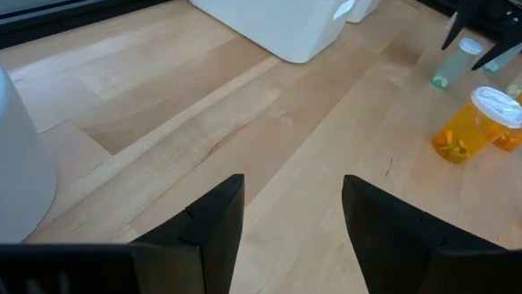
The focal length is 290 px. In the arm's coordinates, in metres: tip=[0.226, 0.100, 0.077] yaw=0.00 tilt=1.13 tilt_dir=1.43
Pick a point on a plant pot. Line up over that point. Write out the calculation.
Plant pot: at (18, 176)
Where the gripper would land: (245, 268)
Gap right in the picture ≈ -0.117 m
Gap up in the picture ≈ 0.017 m
Picture right, in the arm's axes = (cos(yaw), sin(yaw)) = (cos(0.00), sin(0.00)) = (1.000, 0.000)
Picture up, in the arm's axes = (-sin(yaw), cos(yaw)) = (0.000, 1.000)
Move = gap right × picture right + gap up × picture up = -0.117 × (1.000, 0.000) + 0.017 × (0.000, 1.000) = (-0.117, 0.017) m
Goal = tip + move = (0.226, 0.100) + (-0.117, 0.017) = (0.109, 0.117) m
Distance to move = √((-0.117)² + 0.017²) = 0.118 m
Lined up before moving (within 0.02 m)? 0.118 ≥ 0.02, so no
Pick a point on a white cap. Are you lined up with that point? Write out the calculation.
White cap: at (498, 105)
Where the gripper would land: (245, 268)
Gap right in the picture ≈ 0.197 m
Gap up in the picture ≈ 0.127 m
Picture right, in the arm's axes = (cos(yaw), sin(yaw)) = (cos(0.00), sin(0.00)) = (1.000, 0.000)
Picture up, in the arm's axes = (-sin(yaw), cos(yaw)) = (0.000, 1.000)
Move = gap right × picture right + gap up × picture up = 0.197 × (1.000, 0.000) + 0.127 × (0.000, 1.000) = (0.197, 0.127) m
Goal = tip + move = (0.226, 0.100) + (0.197, 0.127) = (0.423, 0.227) m
Distance to move = √(0.197² + 0.127²) = 0.234 m
Lined up (within 0.02 m)? 0.234 ≥ 0.02, so no
